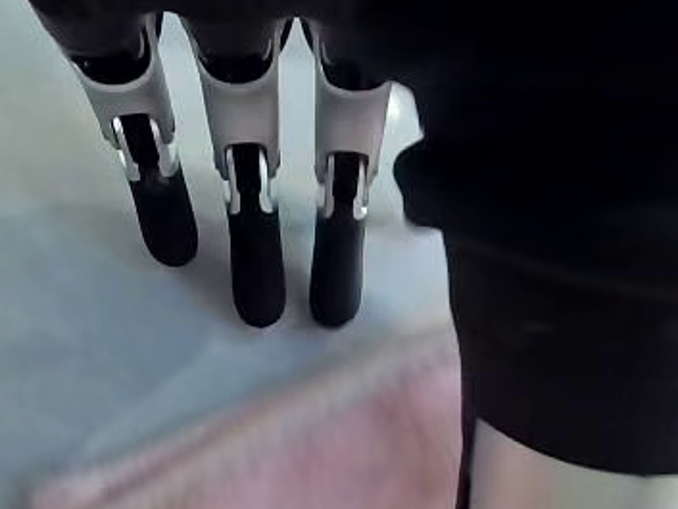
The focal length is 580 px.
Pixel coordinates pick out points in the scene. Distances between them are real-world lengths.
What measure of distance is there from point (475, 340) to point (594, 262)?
0.070 ft

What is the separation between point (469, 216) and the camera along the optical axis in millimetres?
63

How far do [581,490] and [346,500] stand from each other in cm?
7.8

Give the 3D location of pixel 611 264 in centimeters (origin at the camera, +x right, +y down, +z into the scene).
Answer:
(2.6, 0.1, 5.5)

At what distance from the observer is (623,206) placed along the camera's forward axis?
5.4 centimetres

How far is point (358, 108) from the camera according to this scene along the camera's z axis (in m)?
0.125

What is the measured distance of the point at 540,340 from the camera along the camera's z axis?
65 mm

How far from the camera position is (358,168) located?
13.5 centimetres

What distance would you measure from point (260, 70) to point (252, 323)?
6.5 centimetres

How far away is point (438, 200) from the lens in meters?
0.066

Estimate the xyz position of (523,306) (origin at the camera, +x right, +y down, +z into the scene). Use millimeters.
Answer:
(21, 6, 64)

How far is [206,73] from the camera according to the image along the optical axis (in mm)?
123

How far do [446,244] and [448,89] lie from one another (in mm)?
18

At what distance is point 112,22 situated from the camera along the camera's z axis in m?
0.100

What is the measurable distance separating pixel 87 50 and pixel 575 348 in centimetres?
10.2

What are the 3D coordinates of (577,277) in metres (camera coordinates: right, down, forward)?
(0.024, 0.002, 0.057)

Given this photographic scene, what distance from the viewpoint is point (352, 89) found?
4.80 inches

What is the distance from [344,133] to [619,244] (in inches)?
3.27
